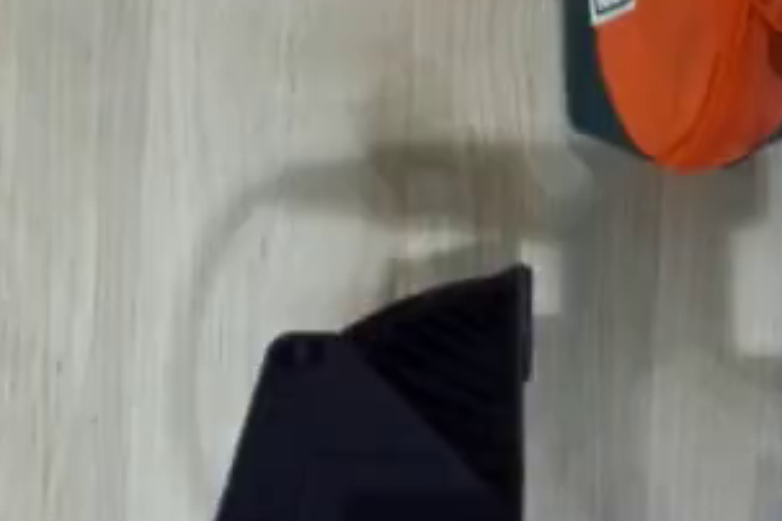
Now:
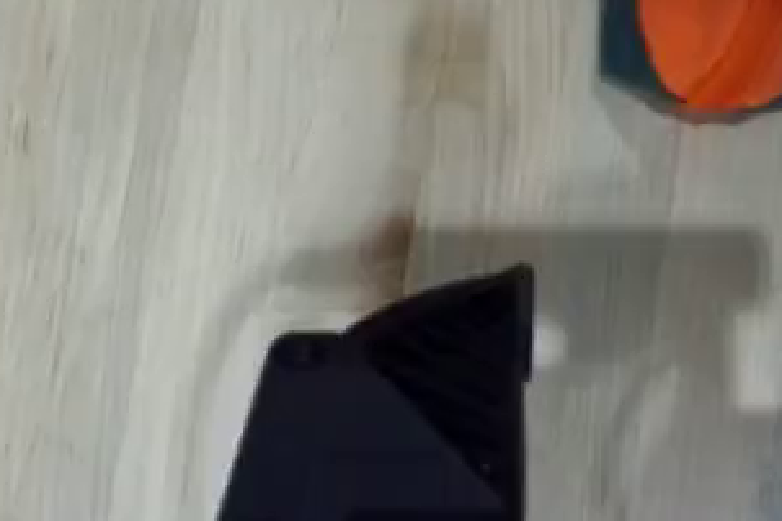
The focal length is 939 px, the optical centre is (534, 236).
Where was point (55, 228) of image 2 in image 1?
[26, 337]
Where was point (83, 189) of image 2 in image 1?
[50, 295]
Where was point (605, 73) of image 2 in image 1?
[575, 125]
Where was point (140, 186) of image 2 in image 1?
[108, 286]
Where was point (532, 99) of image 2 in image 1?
[503, 156]
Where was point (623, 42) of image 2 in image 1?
[589, 99]
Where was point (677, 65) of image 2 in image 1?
[647, 129]
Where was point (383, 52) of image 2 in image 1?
[343, 122]
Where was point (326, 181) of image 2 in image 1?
[299, 263]
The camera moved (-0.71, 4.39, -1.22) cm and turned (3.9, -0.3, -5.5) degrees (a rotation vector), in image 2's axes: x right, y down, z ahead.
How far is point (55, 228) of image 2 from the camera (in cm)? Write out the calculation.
Match in image 1: (26, 337)
Lens distortion: small
Without the rotation = (26, 337) rotated by (-3.9, 0.3, 5.5) degrees = (18, 352)
Parallax in y = 352 - 228 = 124 px
Pixels from centre = 352 - 236 = 116 px
Depth = (focal length · move down - pixels from centre · move ahead) / parallax = (939 · 4.39 - 116 · (-1.22)) / 124 = (4122.21 - (-141.52)) / 124 = 4263.73 / 124 = 34.4 cm
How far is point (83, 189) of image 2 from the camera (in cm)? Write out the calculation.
Match in image 1: (50, 295)
Lens distortion: small
Without the rotation = (50, 295) rotated by (-3.9, 0.3, 5.5) degrees = (47, 312)
Parallax in y = 312 - 189 = 123 px
Pixels from centre = 312 - 236 = 76 px
Depth = (focal length · move down - pixels from centre · move ahead) / parallax = (939 · 4.39 - 76 · (-1.22)) / 123 = (4122.21 - (-92.72)) / 123 = 4214.93 / 123 = 34.3 cm
